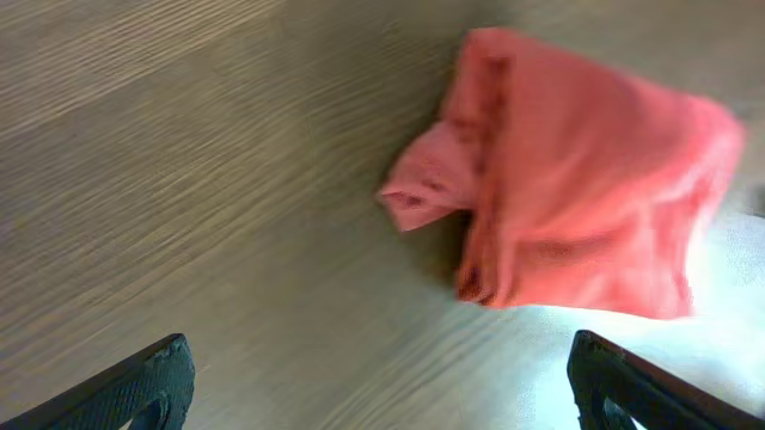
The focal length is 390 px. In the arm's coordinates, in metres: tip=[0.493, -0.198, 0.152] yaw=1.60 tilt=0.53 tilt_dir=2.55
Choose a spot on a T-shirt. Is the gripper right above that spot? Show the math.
T-shirt: pixel (587, 179)
Spot straight below the gripper: (302, 259)
Offset right in the picture ≈ 0.184 m
Offset up in the picture ≈ 0.054 m
Picture right, in the arm's axes = (cos(yaw), sin(yaw)) = (cos(1.60), sin(1.60)) = (-0.029, 1.000)
Picture up, in the arm's axes = (-sin(yaw), cos(yaw)) = (-1.000, -0.029)
Move = offset right × picture right + offset up × picture up = 0.184 × (-0.029, 1.000) + 0.054 × (-1.000, -0.029) = (-0.059, 0.182) m
Goal = tip + move = (0.493, -0.198) + (-0.059, 0.182) = (0.434, -0.016) m
Length of the move = √((-0.059)² + 0.182²) = 0.191 m
Lined up (within 0.02 m)? 0.191 ≥ 0.02, so no
